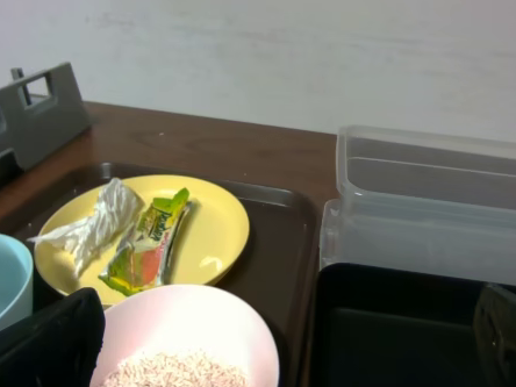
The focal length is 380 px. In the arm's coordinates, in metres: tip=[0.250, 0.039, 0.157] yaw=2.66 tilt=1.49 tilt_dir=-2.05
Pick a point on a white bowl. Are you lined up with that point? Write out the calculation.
White bowl: at (174, 319)
Spot straight below the gripper: below the picture
Error right in the picture ≈ -0.069 m
Error up in the picture ≈ 0.112 m
Picture right, in the arm's axes = (cos(yaw), sin(yaw)) = (cos(2.66), sin(2.66)) = (-0.886, 0.463)
Picture up, in the arm's axes = (-sin(yaw), cos(yaw)) = (-0.463, -0.886)
Move = error right × picture right + error up × picture up = -0.069 × (-0.886, 0.463) + 0.112 × (-0.463, -0.886) = (0.009, -0.131) m
Goal = tip + move = (0.250, 0.039) + (0.009, -0.131) = (0.259, -0.092) m
Length of the move = √(0.009² + (-0.131)²) = 0.131 m
Lined up (within 0.02 m)? 0.131 ≥ 0.02, so no
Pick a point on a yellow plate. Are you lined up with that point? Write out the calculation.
Yellow plate: at (213, 231)
Spot straight below the gripper: below the picture
Error right in the picture ≈ -0.063 m
Error up in the picture ≈ 0.235 m
Picture right, in the arm's axes = (cos(yaw), sin(yaw)) = (cos(2.66), sin(2.66)) = (-0.886, 0.463)
Picture up, in the arm's axes = (-sin(yaw), cos(yaw)) = (-0.463, -0.886)
Move = error right × picture right + error up × picture up = -0.063 × (-0.886, 0.463) + 0.235 × (-0.463, -0.886) = (-0.053, -0.237) m
Goal = tip + move = (0.250, 0.039) + (-0.053, -0.237) = (0.197, -0.198) m
Length of the move = √((-0.053)² + (-0.237)²) = 0.243 m
Lined up (within 0.02 m)? 0.243 ≥ 0.02, so no
